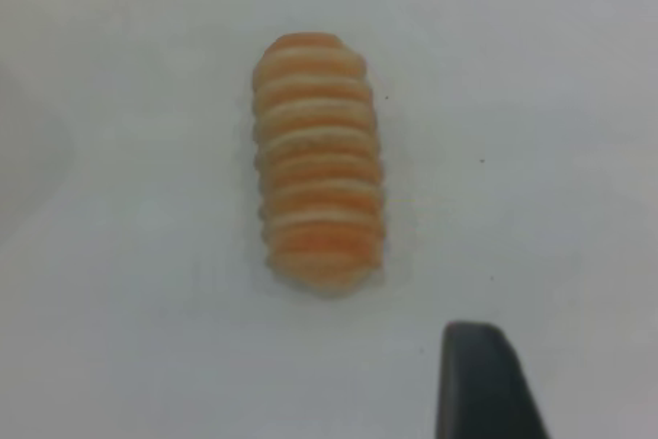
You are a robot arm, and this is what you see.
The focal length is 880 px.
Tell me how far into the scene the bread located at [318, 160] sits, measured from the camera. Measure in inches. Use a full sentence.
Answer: The bread located at [318, 160] is at a depth of 16.8 in.
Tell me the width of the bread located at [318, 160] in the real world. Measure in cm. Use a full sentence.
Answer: The width across the bread located at [318, 160] works out to 6.3 cm.
